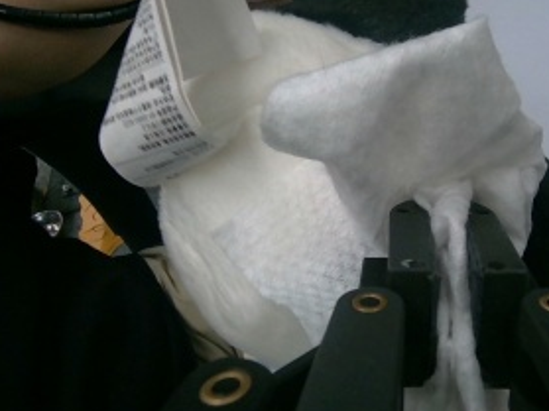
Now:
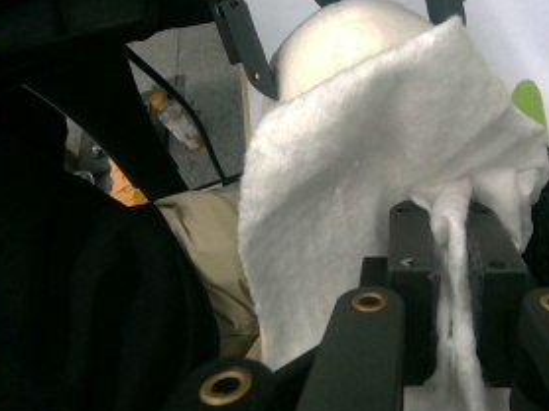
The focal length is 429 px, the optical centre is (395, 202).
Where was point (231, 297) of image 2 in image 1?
[211, 342]
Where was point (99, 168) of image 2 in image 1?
[68, 206]
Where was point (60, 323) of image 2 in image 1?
[56, 373]
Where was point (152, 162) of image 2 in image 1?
[134, 211]
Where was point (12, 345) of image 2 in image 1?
[14, 395]
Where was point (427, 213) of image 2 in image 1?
moved
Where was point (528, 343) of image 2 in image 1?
on the gripper
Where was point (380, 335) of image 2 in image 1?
on the gripper
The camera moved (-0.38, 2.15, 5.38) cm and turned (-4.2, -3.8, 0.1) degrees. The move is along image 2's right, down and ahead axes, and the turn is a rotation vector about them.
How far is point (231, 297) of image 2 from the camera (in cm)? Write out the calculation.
Same point in image 1: (211, 342)
Lens distortion: small
Corrected for the turn = (211, 342) rotated by (4.2, 3.8, -0.1) degrees = (247, 305)
Disparity in x = 247 - 231 = 16 px
Pixels from centre = 247 - 395 = -148 px
Depth = (focal length × move right - pixels from centre × move ahead) / disparity = (429 × (-0.38) - (-148) × 5.38) / 16 = (-163.02 - (-796.24)) / 16 = 633.22 / 16 = 39.6 cm
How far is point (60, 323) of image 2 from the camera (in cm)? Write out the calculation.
Same point in image 1: (56, 373)
Lens distortion: small
Corrected for the turn = (56, 373) rotated by (4.2, 3.8, -0.1) degrees = (108, 331)
Disparity in x = 108 - 60 = 48 px
Pixels from centre = 108 - 395 = -287 px
Depth = (focal length × move right - pixels from centre × move ahead) / disparity = (429 × (-0.38) - (-287) × 5.38) / 48 = (-163.02 - (-1544.06)) / 48 = 1381.04 / 48 = 28.8 cm
